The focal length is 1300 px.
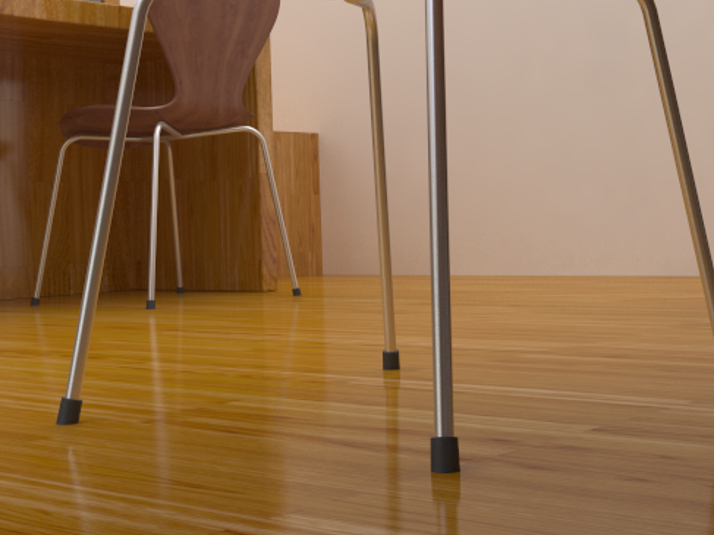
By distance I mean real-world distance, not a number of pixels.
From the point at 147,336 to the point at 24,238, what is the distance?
1.24m

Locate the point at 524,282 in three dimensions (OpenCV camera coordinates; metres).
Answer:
(0.38, 0.03, 3.03)

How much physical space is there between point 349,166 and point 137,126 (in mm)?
1237

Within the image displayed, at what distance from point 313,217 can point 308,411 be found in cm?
275

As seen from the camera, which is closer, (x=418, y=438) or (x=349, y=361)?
(x=418, y=438)

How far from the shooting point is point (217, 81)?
102 inches

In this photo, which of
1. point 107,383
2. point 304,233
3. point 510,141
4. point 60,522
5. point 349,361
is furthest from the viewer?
point 304,233

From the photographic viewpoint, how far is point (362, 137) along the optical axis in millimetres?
3700

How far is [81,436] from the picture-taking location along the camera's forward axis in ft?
3.13

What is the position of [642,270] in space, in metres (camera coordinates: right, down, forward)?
(0.69, 0.00, 3.17)

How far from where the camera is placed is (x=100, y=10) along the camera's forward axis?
255cm

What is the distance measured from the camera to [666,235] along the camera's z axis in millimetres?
3125

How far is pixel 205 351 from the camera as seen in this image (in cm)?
158

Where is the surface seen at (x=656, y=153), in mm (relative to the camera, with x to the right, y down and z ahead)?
(714, -275, 3131)

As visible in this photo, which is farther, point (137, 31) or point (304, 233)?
point (304, 233)

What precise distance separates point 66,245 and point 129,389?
189 centimetres

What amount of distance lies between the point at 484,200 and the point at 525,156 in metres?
0.17

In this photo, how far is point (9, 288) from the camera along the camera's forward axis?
115 inches

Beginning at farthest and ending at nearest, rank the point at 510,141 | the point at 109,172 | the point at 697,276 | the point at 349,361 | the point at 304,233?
the point at 304,233, the point at 510,141, the point at 697,276, the point at 349,361, the point at 109,172

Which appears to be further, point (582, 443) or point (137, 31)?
point (137, 31)

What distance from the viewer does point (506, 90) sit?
3.39 m

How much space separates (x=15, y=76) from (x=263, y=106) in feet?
1.89

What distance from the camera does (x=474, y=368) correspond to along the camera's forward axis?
4.32 ft
